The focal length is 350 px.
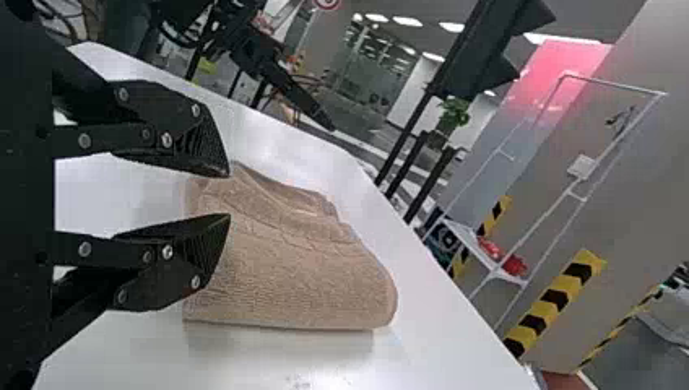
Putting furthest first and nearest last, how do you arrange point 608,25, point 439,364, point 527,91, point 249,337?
point 608,25
point 527,91
point 439,364
point 249,337

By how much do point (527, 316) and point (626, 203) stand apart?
778mm

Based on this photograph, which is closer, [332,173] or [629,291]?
[332,173]

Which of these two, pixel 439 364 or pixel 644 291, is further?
pixel 644 291

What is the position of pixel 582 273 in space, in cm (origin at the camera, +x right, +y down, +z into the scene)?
(121.6, 42.0, 182.7)

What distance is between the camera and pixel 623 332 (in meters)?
4.14

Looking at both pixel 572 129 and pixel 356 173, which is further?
pixel 572 129

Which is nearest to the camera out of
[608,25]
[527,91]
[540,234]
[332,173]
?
[332,173]

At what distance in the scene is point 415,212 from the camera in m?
2.36

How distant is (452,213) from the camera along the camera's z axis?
2646 millimetres

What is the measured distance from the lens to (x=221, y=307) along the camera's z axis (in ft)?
0.80

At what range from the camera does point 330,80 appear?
811.5 cm

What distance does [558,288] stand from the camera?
74.35 inches

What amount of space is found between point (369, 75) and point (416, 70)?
3.724 feet

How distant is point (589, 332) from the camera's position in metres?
2.15

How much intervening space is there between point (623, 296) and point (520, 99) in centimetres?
141.5

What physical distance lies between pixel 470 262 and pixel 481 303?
11.81 inches

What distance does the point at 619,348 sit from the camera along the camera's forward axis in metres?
3.51

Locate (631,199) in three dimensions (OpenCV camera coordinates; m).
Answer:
(1.398, 0.028, 1.736)

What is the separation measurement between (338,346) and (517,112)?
8.580 ft

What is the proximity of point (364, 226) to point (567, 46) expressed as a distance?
257.1 centimetres

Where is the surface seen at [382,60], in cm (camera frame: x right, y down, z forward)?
(76.0, -307.5, 816.3)

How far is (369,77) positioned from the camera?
27.196ft
